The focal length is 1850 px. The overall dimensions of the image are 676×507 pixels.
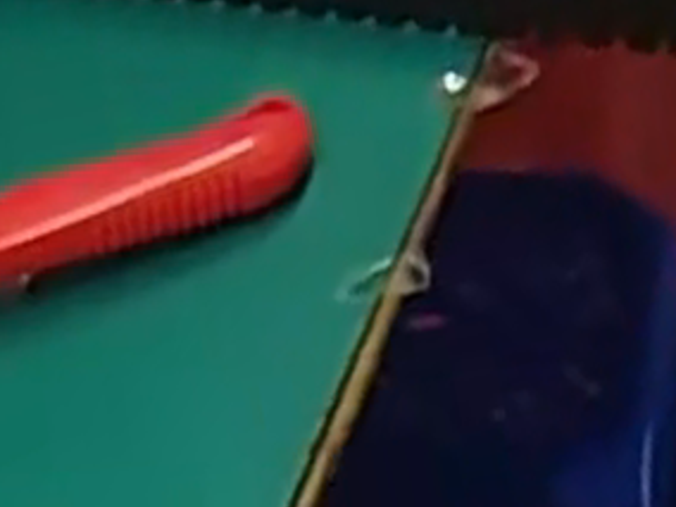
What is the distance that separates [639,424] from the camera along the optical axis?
97.4cm

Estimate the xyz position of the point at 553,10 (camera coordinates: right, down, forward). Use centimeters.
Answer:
(7.2, -8.1, 61.5)

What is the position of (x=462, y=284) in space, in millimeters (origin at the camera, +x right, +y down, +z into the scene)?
(67, 16, 984)

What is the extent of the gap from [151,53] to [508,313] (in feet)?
1.172

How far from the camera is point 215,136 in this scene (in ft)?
1.907

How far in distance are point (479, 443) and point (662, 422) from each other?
0.105 metres

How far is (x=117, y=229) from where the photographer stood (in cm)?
55.6

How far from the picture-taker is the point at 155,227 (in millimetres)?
560

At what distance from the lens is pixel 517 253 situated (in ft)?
3.308

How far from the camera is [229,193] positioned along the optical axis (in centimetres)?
56.1

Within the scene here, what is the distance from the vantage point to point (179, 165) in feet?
1.845

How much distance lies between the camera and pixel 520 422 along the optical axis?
0.951 metres

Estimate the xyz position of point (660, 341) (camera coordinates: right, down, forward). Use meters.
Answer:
(0.174, 0.048, 0.996)

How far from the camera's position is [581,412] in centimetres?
95.9

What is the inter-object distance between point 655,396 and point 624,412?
0.020 meters
